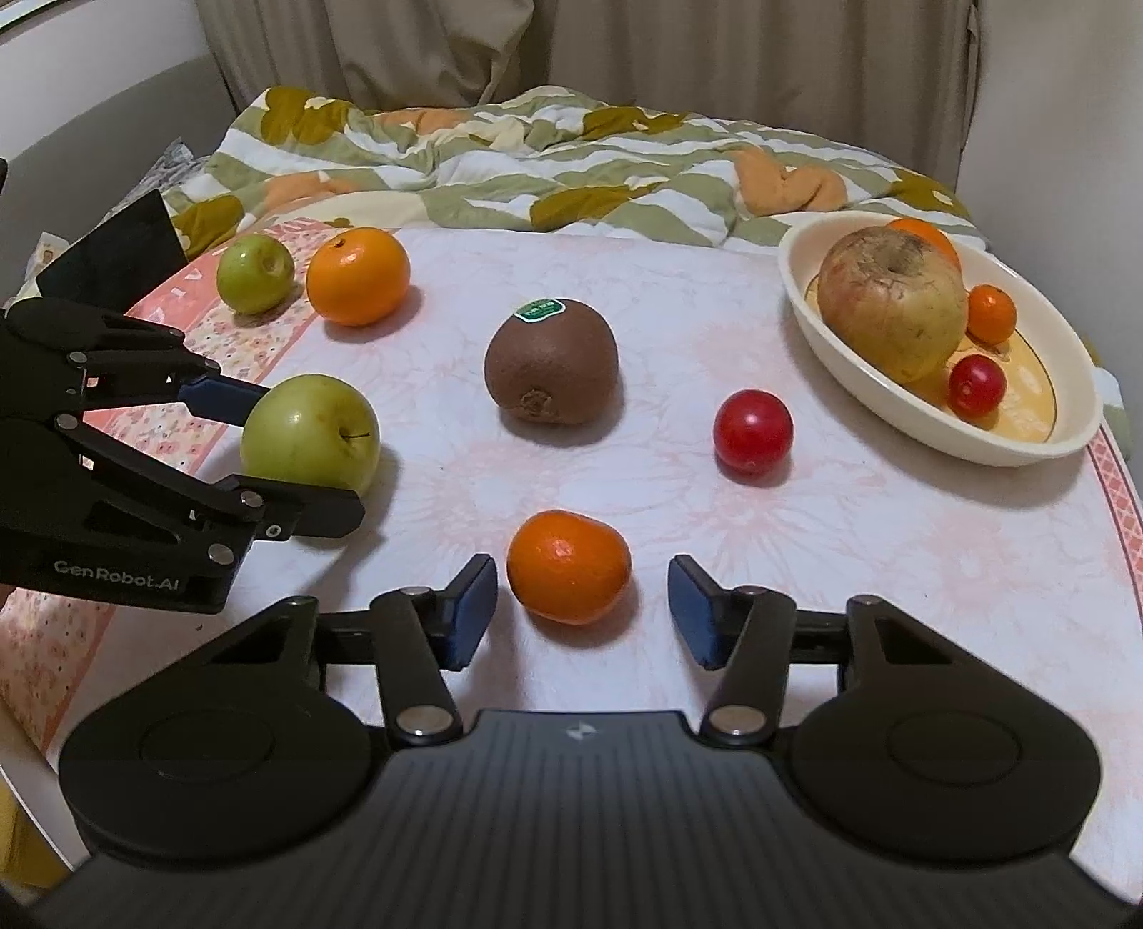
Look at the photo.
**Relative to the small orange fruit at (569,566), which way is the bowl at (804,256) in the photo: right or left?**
right

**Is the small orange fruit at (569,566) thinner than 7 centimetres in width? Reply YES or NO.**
YES

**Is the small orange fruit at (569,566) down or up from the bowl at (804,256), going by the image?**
down

